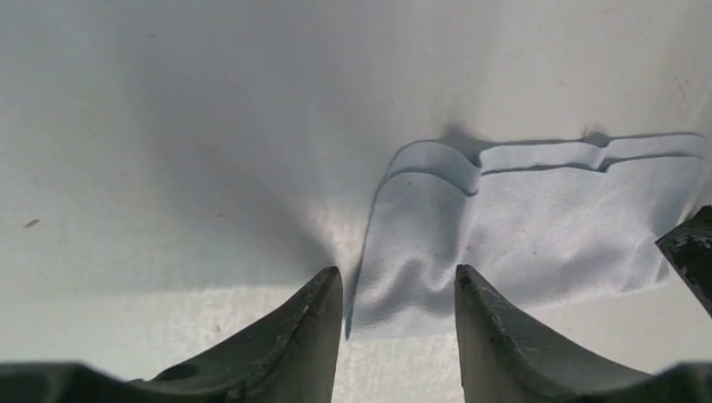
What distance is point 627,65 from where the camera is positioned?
0.469 feet

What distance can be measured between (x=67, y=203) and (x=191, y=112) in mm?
36

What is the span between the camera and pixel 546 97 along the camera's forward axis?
0.141m

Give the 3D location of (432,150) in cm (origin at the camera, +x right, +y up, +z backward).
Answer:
(2.2, 1.4, -14.0)

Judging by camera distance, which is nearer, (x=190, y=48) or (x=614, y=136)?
(x=190, y=48)

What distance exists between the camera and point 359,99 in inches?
4.95

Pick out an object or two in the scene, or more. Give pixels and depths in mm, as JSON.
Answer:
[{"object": "cloth", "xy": [531, 227], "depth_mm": 167}]

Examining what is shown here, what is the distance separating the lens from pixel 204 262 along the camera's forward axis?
138mm

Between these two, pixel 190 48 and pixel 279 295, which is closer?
pixel 190 48

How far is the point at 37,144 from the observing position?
4.38 inches

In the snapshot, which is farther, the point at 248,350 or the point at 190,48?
the point at 190,48

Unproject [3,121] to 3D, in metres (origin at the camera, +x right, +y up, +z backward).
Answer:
(-0.072, 0.016, -0.107)

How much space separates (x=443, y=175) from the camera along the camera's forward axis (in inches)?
5.72

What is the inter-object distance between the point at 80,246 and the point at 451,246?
105 mm

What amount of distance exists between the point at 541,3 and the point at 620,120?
0.176 ft

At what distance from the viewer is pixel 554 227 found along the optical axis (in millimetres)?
170

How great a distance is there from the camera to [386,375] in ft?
0.612

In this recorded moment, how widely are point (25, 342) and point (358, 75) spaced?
0.112 metres
